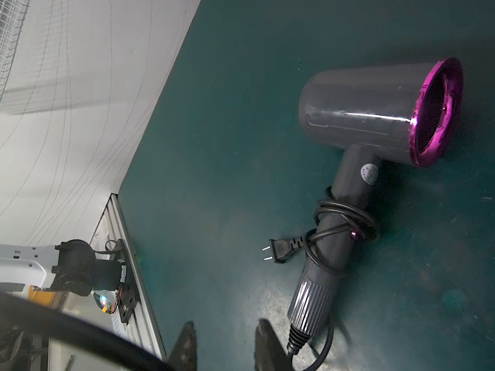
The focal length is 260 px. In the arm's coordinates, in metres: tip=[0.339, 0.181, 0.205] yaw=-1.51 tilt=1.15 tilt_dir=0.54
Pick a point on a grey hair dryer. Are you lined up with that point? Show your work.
Grey hair dryer: at (382, 112)
Where the gripper would land if it went straight down: (223, 336)
Error right in the picture ≈ 0.049 m
Error up in the picture ≈ 0.149 m
Picture right, in the arm's axes = (cos(yaw), sin(yaw)) = (cos(-1.51), sin(-1.51)) = (0.061, -0.998)
Picture up, in the arm's axes = (-sin(yaw), cos(yaw)) = (0.998, 0.061)
Move = error right × picture right + error up × picture up = 0.049 × (0.061, -0.998) + 0.149 × (0.998, 0.061) = (0.152, -0.040) m
New position = tip + move = (0.339, 0.181) + (0.152, -0.040) = (0.491, 0.141) m
Length of the move = √(0.152² + (-0.040)²) = 0.157 m
Lined up (within 0.02 m)? 0.157 ≥ 0.02, so no
